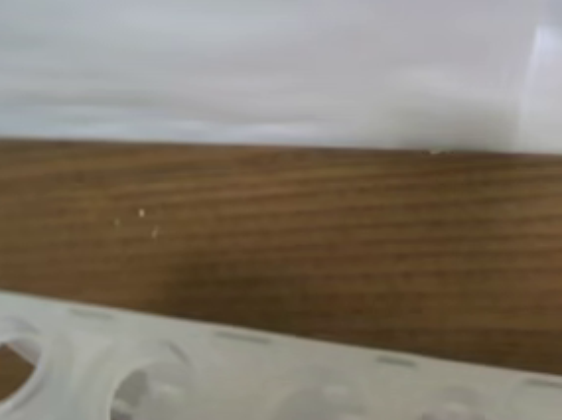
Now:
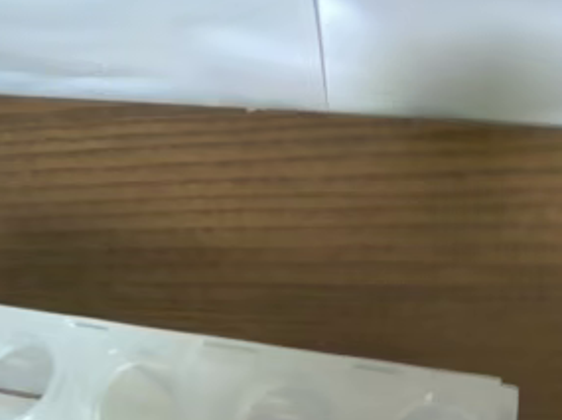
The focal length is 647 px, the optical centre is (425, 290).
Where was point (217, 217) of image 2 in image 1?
[413, 261]
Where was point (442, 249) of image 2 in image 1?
out of view
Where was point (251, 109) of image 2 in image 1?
[434, 152]
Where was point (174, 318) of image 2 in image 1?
hidden
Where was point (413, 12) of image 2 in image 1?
out of view
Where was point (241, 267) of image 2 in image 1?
[445, 312]
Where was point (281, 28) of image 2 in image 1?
[488, 65]
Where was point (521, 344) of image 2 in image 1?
out of view
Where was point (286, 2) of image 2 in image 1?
[502, 38]
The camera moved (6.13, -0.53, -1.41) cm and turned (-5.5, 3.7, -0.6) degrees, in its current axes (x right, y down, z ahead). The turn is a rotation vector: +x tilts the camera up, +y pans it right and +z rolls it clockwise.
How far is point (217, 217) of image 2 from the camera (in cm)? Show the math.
Match in image 1: (413, 261)
Lens distortion: small
Without the rotation = (413, 261) rotated by (5.5, -3.7, 0.6) degrees = (371, 198)
Shift in x = 371 - 217 = 154 px
Pixels from centre = 371 - 425 = -54 px
Depth = (focal length * move right - pixels from centre * move ahead) / shift = (647 * 6.13 - (-54) * (-1.41)) / 154 = (3966.11 - 76.14) / 154 = 3889.97 / 154 = 25.3 cm
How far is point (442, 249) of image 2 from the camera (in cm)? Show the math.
Match in image 1: out of view, so can't triangulate
Depth ≈ 24.9 cm
